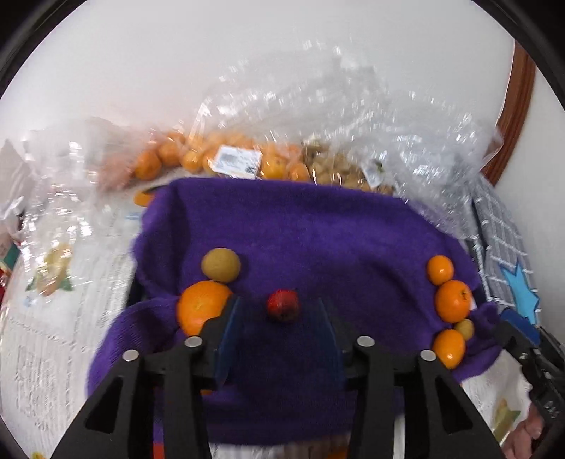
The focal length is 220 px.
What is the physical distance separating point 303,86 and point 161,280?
0.948 feet

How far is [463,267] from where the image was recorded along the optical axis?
0.18 meters

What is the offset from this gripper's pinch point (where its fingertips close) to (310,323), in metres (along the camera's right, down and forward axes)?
(0.023, 0.023, 0.020)

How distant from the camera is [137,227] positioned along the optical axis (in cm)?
18.9

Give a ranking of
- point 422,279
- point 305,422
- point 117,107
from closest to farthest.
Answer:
point 305,422, point 422,279, point 117,107

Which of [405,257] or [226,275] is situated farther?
[405,257]

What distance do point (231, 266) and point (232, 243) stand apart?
41mm

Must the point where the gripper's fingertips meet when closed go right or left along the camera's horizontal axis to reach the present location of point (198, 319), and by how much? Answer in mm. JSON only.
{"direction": "left", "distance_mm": 47}

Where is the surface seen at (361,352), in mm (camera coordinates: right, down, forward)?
(31, 41, 71)

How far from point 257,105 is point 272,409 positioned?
0.32 metres

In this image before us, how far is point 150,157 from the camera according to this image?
0.23 m

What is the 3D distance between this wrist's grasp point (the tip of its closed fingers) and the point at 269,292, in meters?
0.03

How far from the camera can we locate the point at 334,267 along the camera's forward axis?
0.19 m

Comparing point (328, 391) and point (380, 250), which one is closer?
point (328, 391)

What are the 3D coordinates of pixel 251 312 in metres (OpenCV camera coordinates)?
(-0.020, 0.049, 0.150)

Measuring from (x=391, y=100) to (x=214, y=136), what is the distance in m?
0.24

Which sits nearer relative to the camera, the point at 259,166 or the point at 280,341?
the point at 280,341

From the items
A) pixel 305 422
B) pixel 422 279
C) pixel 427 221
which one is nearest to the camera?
pixel 305 422

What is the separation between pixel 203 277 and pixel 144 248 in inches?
2.03

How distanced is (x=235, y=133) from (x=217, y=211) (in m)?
0.13

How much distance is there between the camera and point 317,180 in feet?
0.85

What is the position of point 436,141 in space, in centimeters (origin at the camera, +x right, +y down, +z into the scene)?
(21.2, -13.8, 21.1)

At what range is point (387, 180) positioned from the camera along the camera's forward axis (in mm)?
241

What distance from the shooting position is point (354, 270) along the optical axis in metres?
0.19

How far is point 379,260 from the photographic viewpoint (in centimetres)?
19.9

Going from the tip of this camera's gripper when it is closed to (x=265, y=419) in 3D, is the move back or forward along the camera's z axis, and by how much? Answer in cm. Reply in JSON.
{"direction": "back", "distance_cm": 2.9}

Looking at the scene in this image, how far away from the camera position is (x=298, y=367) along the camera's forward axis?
5.07 inches
